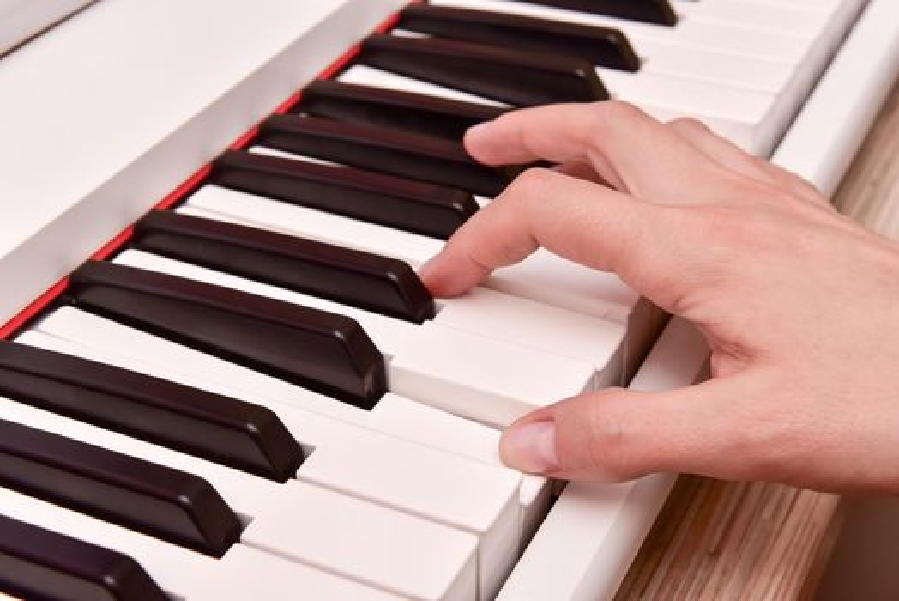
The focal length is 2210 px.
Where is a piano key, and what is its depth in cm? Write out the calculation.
Position in the image: (295, 397)
Opposite edges: (23, 335), (548, 485)
Size in the image = sqrt((548 - 23)^2 + (485 - 335)^2) = 546 px
Real size ≈ 13.6 cm
Distance from the camera = focal length * real size / size in the image = 2210 * 13.6 / 546 = 55.0 cm
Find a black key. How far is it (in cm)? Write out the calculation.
Position in the image: (237, 327)
Opposite edges: (72, 275), (385, 375)
Size in the image = sqrt((385 - 72)^2 + (375 - 275)^2) = 329 px
Real size ≈ 8.4 cm
Distance from the camera = focal length * real size / size in the image = 2210 * 8.4 / 329 = 56.4 cm
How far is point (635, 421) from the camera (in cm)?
53.1
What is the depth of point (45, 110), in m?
0.621
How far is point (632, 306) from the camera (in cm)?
58.4
